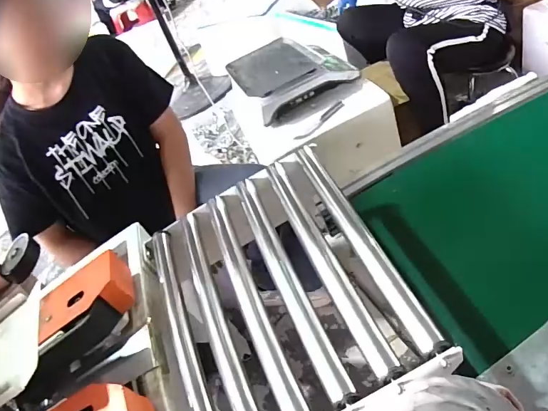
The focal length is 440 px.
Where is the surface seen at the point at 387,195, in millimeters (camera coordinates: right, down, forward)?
(217, -21, 823)

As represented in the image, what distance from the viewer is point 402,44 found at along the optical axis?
1087mm

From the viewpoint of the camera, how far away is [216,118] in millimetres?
1992

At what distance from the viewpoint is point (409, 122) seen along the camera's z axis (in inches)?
47.85

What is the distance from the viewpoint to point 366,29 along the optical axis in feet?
4.66

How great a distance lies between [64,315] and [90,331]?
52 mm

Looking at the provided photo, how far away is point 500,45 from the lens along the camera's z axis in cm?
137.6

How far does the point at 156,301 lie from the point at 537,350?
55.5 centimetres

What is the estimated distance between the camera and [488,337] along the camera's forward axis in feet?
1.77

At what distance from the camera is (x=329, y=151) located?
117.1 centimetres

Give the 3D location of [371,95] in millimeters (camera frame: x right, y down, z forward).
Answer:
(257, -310, 1178)

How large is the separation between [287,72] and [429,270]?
0.80 metres

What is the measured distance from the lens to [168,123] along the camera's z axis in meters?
0.94

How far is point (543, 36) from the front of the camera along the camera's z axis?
127.7cm

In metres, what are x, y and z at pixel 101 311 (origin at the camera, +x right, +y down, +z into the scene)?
(-0.264, 0.143, 0.603)
